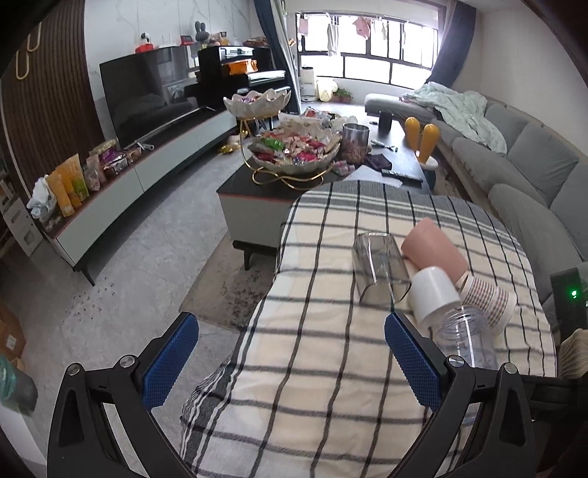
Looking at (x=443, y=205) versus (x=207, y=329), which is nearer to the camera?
(x=443, y=205)

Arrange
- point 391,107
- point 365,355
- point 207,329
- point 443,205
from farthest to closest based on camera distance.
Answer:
point 391,107 → point 207,329 → point 443,205 → point 365,355

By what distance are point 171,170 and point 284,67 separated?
2403mm

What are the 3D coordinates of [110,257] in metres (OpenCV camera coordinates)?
(-1.113, 0.046, 1.060)

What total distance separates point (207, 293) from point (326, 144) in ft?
2.410

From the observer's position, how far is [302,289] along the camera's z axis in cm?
31.7

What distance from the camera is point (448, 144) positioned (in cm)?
137.1

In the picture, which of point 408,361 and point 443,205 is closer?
point 408,361

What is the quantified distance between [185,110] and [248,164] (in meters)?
1.694

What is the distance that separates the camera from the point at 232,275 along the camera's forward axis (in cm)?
94.0

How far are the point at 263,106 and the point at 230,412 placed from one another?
2.091 ft

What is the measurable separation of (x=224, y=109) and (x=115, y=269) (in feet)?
5.667

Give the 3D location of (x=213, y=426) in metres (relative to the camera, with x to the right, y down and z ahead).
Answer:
(-0.086, 0.194, 0.182)

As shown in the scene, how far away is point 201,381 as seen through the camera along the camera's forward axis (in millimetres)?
638

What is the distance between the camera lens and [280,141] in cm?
67.7

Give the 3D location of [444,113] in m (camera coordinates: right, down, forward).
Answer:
(1.468, -1.313, 1.500)

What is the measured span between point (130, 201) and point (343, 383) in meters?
1.444

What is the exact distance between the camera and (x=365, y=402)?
20.5 cm

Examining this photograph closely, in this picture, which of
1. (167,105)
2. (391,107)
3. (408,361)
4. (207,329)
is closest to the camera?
(408,361)

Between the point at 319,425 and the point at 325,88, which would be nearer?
the point at 319,425

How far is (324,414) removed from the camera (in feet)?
0.654

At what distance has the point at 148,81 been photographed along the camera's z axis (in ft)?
3.618

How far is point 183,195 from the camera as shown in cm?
145.4
